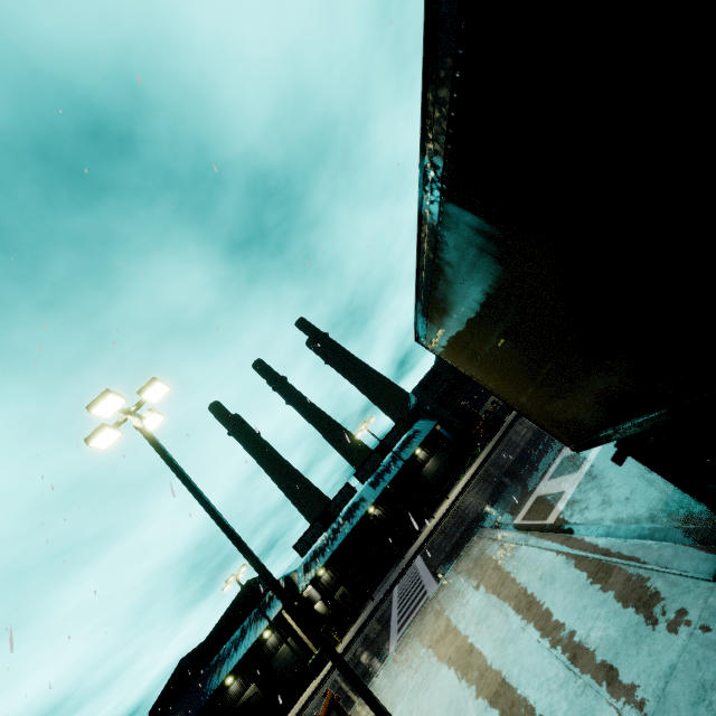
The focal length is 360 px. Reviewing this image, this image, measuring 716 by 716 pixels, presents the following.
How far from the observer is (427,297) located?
454 cm

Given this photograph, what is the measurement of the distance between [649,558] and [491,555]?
5803mm

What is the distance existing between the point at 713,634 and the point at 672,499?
245 centimetres

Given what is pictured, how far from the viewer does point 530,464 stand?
43.6 feet

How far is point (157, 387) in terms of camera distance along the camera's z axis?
10.5 metres

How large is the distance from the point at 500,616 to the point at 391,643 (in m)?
10.0

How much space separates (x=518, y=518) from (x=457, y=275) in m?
8.94

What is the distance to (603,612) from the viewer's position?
3855 millimetres

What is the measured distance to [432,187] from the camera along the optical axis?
3.04 metres

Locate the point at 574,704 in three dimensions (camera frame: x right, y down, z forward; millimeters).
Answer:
(2027, 3242, 3352)

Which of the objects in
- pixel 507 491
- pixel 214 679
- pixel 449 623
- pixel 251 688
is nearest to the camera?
pixel 449 623

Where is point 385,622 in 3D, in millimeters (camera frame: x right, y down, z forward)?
(1388, 13396, 18125)

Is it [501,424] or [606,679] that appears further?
[501,424]

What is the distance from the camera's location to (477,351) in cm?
478

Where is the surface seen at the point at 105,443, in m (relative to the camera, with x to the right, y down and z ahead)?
(-7.21, 2.44, 10.23)

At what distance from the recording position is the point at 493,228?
2936 mm

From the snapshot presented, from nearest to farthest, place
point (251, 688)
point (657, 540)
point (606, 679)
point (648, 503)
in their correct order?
1. point (606, 679)
2. point (657, 540)
3. point (648, 503)
4. point (251, 688)

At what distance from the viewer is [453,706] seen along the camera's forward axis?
5363mm

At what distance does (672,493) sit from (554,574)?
6.59 ft

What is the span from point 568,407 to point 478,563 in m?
7.09

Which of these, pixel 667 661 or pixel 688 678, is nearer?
pixel 688 678

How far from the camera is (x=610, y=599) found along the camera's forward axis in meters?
3.91

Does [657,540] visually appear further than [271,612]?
No
